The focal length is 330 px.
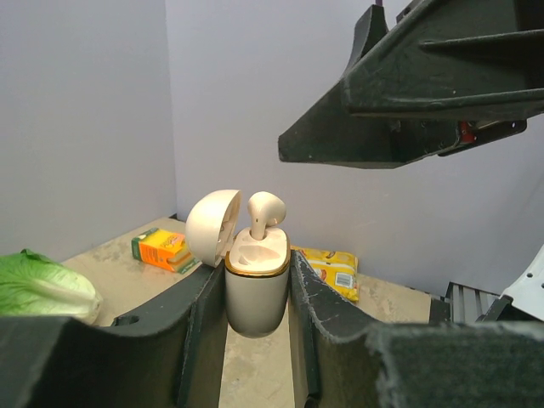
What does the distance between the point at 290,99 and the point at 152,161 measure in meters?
0.393

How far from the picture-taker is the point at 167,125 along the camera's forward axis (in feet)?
2.848

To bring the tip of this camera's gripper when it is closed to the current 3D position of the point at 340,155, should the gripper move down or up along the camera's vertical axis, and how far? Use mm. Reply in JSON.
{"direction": "up", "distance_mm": 52}

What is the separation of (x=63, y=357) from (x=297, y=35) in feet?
2.402

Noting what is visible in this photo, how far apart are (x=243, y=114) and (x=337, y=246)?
38.0 centimetres

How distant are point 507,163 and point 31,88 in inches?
33.04

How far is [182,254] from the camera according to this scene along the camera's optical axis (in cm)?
68.2

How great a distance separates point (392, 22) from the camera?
0.580 m

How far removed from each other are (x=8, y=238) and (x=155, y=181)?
35.1 cm

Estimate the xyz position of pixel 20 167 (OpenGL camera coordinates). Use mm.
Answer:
(-454, 70, -579)

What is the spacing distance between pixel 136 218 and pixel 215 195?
0.802 m

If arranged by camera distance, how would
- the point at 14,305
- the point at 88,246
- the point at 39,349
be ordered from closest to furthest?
the point at 39,349, the point at 14,305, the point at 88,246

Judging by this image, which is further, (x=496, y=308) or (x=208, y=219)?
(x=496, y=308)

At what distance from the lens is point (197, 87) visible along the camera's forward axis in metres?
0.813

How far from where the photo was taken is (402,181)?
2.178ft

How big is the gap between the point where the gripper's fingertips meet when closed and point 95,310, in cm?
46.1

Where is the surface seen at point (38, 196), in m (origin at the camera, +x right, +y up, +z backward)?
(-0.449, 0.019, -0.617)

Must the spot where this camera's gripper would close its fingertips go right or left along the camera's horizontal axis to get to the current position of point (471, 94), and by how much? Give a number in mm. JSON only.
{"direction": "right", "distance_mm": 74}

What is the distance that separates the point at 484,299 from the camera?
63.9 cm

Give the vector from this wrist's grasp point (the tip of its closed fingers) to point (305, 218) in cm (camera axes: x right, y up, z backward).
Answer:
(7.5, -0.2, -64.1)

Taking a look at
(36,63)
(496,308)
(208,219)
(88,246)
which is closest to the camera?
(208,219)

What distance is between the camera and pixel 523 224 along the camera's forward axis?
59.4cm

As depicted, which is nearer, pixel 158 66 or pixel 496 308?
pixel 496 308

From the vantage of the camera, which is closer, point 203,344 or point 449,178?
point 203,344

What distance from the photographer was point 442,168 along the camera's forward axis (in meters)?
0.624

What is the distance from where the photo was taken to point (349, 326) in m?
0.071

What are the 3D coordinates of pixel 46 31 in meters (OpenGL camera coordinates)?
(-0.399, 0.303, -0.566)
